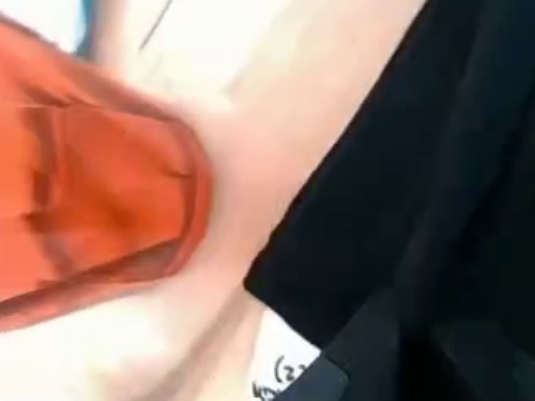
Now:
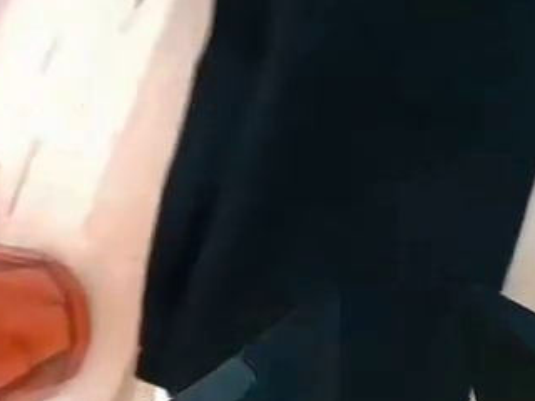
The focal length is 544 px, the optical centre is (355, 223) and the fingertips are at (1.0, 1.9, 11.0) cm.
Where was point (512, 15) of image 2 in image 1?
out of view
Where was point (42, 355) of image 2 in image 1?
[146, 239]
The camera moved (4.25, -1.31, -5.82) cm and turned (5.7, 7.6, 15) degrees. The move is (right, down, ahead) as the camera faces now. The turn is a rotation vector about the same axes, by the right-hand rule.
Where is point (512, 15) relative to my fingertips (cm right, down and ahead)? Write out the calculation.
Same point in image 1: out of view, so can't triangulate
Estimated depth ≈ 18.7 cm
Right of the camera = (x - centre x) × depth / focal length = (512 - 355) × 18.7 / 544 = 5.4 cm
Down from the camera = (y - centre y) × depth / focal length = (15 - 223) × 18.7 / 544 = -7.1 cm
Offset = (right, down, depth) - fingertips = (5.4, -7.1, 18.7) - (1.0, 1.9, 11.0) = (4.4, -9.0, 7.7) cm
Would the fingertips close on that exact spot? no
